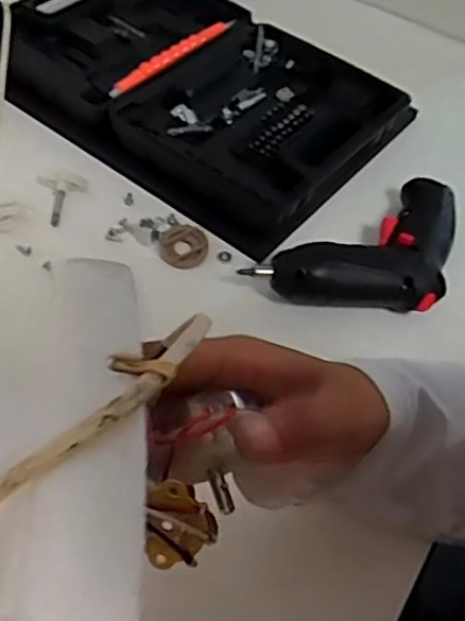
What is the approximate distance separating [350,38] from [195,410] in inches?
26.78

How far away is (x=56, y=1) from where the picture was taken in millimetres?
602

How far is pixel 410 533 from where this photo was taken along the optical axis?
37.7cm

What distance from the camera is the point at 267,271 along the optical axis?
17.88 inches

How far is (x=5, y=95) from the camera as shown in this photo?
566 mm

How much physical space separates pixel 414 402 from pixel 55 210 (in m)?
0.31

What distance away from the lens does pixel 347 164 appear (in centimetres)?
51.8

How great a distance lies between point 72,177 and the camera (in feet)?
1.67

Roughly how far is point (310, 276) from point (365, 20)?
45.1 cm

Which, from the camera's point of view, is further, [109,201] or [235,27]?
[235,27]

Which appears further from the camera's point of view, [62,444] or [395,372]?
[395,372]

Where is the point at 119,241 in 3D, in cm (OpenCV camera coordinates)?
(-8.4, -5.1, 49.0)

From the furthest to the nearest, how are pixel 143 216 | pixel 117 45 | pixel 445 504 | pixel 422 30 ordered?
pixel 422 30
pixel 117 45
pixel 143 216
pixel 445 504

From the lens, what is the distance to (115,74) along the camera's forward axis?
1.910 ft

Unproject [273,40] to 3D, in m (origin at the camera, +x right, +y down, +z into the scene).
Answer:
(0.037, -0.249, 0.622)

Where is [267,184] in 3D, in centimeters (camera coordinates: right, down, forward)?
(2.5, -9.4, 49.9)

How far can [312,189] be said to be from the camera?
500 millimetres

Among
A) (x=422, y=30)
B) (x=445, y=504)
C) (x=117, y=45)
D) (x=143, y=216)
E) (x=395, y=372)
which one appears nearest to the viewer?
(x=395, y=372)

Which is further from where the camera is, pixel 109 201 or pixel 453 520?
pixel 109 201

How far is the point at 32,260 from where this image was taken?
0.47 m

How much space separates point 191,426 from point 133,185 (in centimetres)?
33.8

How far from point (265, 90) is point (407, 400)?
1.253ft

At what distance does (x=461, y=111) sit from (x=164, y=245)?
1.151 feet
